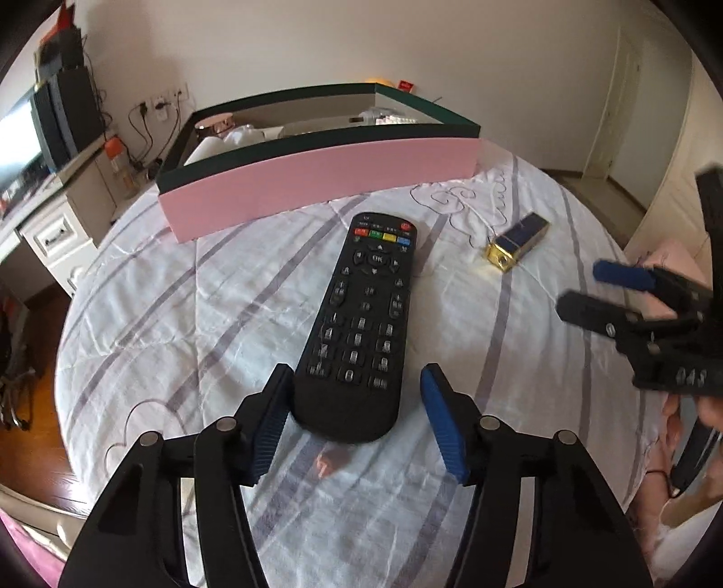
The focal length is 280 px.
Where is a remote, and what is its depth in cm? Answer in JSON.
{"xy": [357, 334], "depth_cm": 12.0}
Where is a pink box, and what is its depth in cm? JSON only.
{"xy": [316, 181], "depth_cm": 19.4}
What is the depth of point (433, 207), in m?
0.207
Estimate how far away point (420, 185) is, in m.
0.229
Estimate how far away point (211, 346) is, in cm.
12.9
